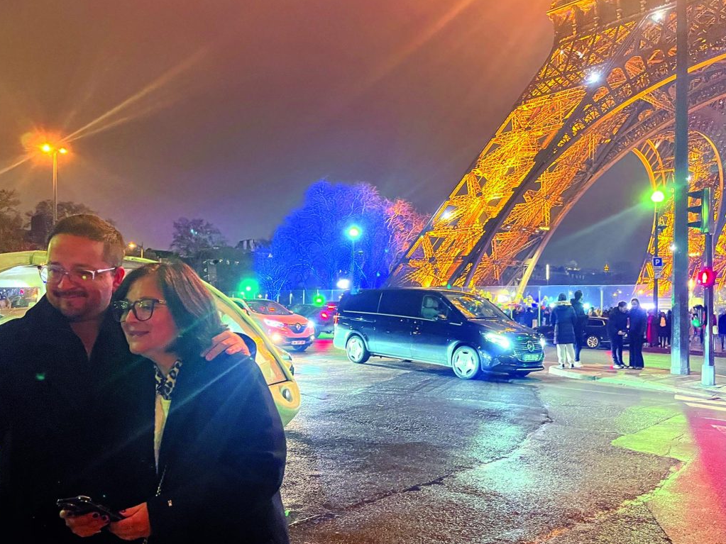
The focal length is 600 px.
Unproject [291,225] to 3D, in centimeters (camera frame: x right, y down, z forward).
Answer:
(-577, -375, 4853)

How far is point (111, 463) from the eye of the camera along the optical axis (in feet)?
5.56

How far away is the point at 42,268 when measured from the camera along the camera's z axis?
2205mm

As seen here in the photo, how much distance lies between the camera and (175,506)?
61.1 inches

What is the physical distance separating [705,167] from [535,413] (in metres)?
38.6

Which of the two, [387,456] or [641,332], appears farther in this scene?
[641,332]

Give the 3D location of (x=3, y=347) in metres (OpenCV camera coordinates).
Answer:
(-1.10, 0.23, 1.81)

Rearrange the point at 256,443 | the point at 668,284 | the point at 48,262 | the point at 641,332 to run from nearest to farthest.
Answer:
the point at 256,443
the point at 48,262
the point at 641,332
the point at 668,284

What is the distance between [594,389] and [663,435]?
4000 millimetres

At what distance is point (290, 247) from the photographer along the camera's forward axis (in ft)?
159

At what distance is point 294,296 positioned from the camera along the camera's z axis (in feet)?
157

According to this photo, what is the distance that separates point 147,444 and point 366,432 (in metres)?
5.94

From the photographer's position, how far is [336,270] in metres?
46.4

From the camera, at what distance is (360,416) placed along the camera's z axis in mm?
8351

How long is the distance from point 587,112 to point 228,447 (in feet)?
89.5

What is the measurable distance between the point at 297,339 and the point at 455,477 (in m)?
12.2

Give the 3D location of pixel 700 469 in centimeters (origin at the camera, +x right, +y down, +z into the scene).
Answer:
(337, 197, 609)

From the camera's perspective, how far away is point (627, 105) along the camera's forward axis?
1019 inches

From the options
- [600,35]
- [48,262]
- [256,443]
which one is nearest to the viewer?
[256,443]

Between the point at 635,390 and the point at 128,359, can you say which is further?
the point at 635,390

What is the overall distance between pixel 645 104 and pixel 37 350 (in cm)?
3275

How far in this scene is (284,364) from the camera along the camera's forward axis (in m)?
5.19
